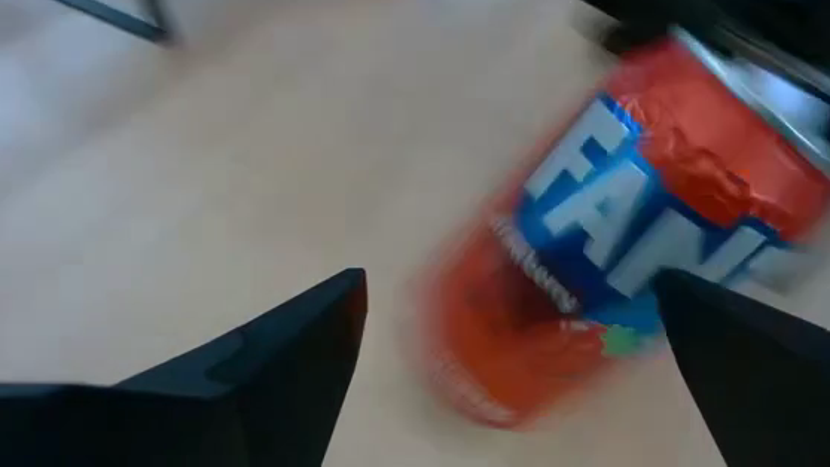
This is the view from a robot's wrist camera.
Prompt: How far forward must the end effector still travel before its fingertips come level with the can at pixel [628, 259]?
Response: 10 millimeters.

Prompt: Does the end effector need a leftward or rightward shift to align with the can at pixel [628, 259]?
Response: Right.

